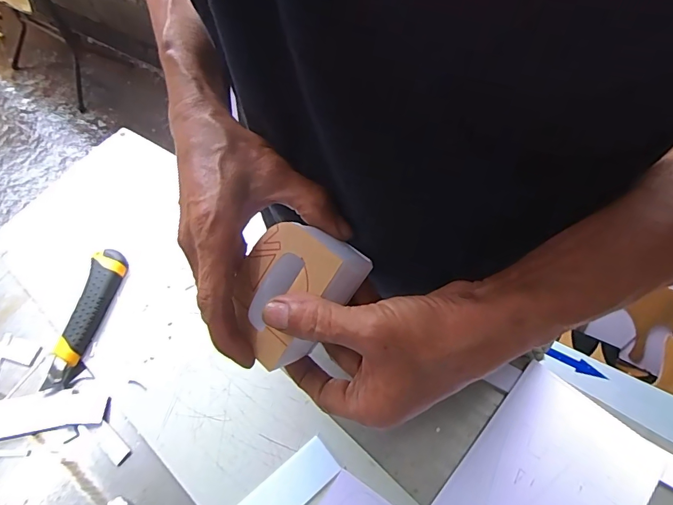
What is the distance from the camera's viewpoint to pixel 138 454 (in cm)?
40.9

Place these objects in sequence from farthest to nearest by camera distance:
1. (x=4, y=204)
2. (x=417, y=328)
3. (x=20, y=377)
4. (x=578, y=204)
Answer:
(x=4, y=204) > (x=20, y=377) > (x=578, y=204) > (x=417, y=328)

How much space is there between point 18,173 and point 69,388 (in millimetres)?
1499

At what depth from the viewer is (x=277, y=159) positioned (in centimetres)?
25.9

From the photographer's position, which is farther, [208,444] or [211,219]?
[208,444]

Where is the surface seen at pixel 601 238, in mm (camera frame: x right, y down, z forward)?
(148, -8, 232)

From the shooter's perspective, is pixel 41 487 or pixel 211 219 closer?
pixel 211 219

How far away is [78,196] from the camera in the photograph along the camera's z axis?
57.2cm

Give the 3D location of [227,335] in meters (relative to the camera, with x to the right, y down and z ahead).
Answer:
(-0.063, 0.048, 0.239)

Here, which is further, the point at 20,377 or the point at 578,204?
the point at 20,377

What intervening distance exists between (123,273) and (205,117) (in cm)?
31.2

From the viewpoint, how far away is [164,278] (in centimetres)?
50.0

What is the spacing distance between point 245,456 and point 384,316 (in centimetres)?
27.5

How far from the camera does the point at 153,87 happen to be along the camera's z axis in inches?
69.64

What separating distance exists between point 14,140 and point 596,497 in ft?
6.884

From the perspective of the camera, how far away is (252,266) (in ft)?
0.836

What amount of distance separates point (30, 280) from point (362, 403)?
1.554ft

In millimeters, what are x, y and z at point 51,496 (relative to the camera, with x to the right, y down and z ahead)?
(-273, 233, 397)

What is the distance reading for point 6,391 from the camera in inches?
17.35

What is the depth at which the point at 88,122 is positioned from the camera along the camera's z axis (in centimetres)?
170.3

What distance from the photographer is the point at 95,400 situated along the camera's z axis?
0.433 metres

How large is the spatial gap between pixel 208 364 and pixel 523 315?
0.344 meters

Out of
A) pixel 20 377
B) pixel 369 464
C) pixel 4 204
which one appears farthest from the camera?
pixel 4 204
